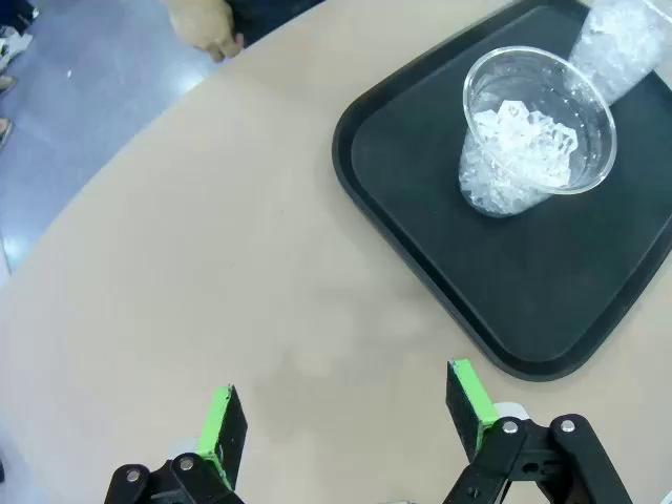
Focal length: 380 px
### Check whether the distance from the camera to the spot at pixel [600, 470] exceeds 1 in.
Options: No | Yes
Yes

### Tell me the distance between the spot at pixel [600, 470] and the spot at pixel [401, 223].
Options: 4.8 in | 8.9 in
8.9 in

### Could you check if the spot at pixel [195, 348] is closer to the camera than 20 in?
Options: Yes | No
Yes

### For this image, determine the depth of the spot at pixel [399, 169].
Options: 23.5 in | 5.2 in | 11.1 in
11.1 in

